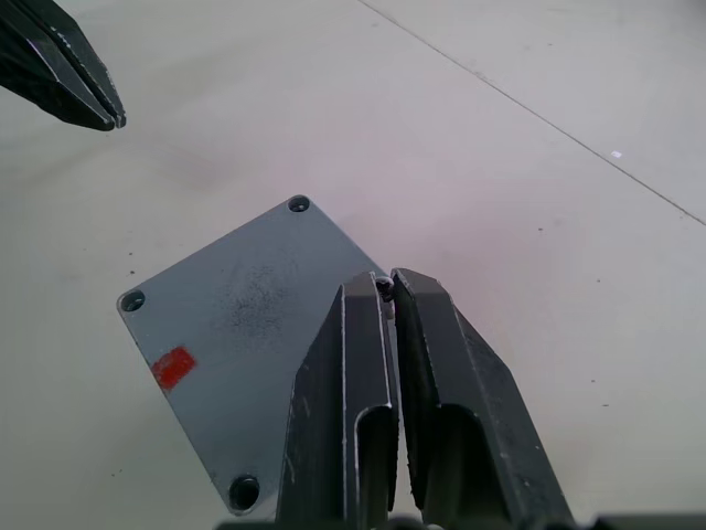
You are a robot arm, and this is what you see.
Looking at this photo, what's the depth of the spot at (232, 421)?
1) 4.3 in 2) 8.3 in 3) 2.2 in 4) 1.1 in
1
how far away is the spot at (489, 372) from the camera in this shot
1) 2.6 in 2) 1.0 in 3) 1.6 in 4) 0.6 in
1
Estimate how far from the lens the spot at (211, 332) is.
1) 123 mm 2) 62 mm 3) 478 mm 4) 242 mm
1
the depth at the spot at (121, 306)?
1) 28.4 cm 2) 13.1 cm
2
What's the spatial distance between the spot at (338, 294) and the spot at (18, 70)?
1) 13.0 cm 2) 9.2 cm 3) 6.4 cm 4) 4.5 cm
1
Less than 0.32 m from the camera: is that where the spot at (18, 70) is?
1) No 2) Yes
2
